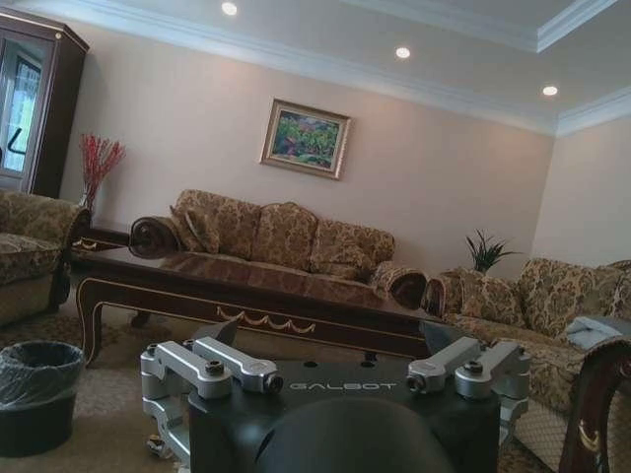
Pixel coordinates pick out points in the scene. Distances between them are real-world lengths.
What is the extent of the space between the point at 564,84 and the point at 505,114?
26.68 inches

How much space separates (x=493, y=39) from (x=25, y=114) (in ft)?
12.758

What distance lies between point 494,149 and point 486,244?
100.8cm

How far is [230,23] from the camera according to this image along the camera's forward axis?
138.80 inches

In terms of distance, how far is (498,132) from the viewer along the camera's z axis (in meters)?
4.019

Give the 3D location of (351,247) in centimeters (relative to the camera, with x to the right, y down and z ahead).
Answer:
(37.3, 7.7, 344.8)

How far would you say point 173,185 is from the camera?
373.2cm

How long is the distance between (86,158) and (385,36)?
9.239ft

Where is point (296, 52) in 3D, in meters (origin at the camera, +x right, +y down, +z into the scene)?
(-0.130, -1.832, 3.768)

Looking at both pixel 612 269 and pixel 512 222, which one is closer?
pixel 612 269

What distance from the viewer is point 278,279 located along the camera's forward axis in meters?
2.138

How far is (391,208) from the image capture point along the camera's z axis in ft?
12.921

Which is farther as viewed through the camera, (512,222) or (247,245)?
(512,222)

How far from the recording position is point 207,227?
3.041 metres

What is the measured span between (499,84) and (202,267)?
329.6 centimetres

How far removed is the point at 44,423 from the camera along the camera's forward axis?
1130mm

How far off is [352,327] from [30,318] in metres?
1.809

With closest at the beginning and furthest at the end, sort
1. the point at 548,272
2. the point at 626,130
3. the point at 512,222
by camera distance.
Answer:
the point at 548,272
the point at 626,130
the point at 512,222

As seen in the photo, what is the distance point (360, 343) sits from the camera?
1805mm

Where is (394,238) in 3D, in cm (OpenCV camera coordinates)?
(87.1, -0.2, 394.7)

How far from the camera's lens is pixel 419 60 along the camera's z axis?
3487mm

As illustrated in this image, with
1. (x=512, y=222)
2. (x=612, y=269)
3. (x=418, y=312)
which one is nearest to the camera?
(x=418, y=312)

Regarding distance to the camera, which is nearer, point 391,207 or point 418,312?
point 418,312
